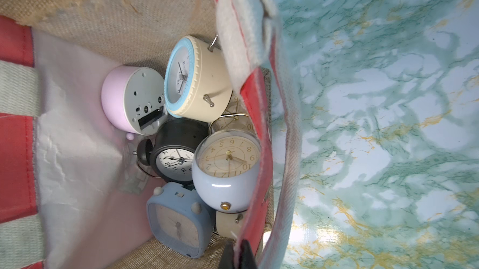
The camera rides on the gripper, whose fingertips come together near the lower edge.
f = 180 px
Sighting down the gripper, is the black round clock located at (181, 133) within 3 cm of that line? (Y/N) N
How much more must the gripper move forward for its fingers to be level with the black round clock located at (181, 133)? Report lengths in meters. ~0.159 m
